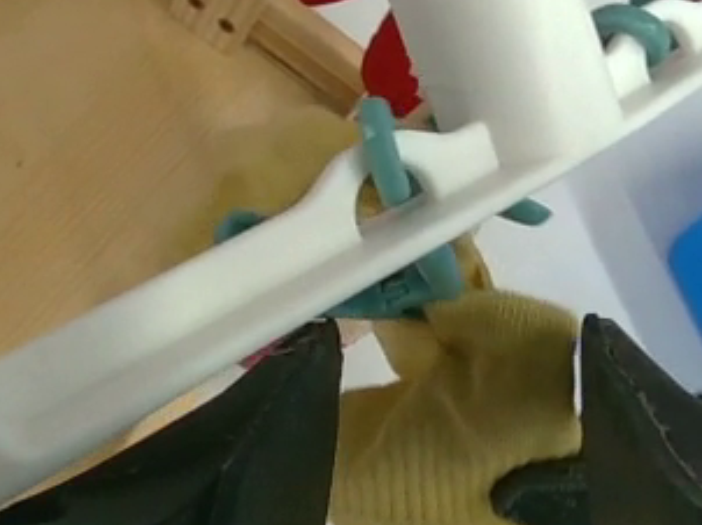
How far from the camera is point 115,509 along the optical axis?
7.7cm

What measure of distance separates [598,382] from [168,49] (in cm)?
46.8

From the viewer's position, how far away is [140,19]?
0.55 metres

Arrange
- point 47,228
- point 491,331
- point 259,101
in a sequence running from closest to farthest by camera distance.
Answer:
1. point 491,331
2. point 47,228
3. point 259,101

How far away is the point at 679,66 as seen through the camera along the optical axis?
139 millimetres

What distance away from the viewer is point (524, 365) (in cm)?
15.9

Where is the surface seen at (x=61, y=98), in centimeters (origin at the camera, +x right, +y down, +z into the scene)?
(-15.7, -9.0, 51.3)

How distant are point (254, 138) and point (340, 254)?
44.7cm

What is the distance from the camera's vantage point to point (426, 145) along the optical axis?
0.12 m

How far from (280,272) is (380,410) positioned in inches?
2.76

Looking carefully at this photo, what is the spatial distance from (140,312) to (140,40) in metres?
0.47

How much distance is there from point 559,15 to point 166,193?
41.9 cm

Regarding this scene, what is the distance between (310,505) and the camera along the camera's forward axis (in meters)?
0.13

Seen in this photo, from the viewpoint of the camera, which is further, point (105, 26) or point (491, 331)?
point (105, 26)

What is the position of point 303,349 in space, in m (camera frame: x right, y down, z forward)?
(-0.006, 0.012, 0.130)

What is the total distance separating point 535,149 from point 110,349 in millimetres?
61

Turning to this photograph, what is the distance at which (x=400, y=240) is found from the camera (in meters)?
0.12

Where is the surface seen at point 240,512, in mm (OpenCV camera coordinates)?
(-10, 24, 89)

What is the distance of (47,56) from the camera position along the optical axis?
0.52m

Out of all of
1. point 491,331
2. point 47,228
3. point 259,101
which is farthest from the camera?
point 259,101

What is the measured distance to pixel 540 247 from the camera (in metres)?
0.62
